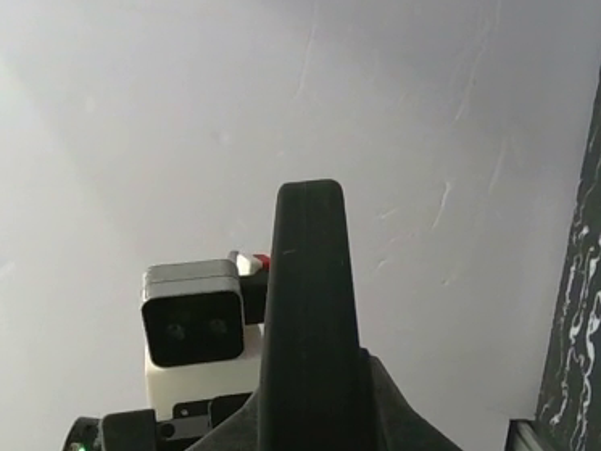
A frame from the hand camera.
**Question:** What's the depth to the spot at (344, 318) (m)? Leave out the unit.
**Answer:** 0.097

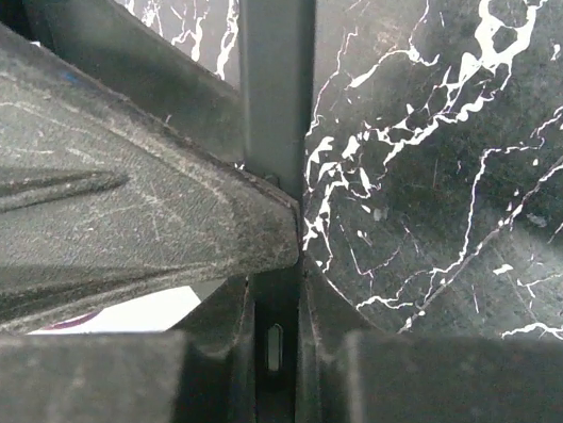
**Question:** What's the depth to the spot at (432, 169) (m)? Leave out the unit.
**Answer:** 0.204

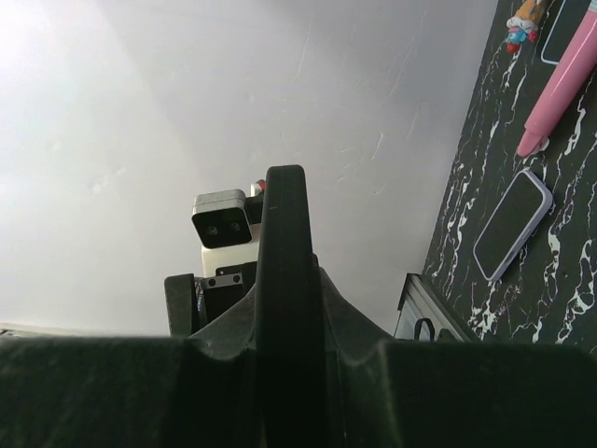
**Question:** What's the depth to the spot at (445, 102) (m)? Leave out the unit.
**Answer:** 0.727

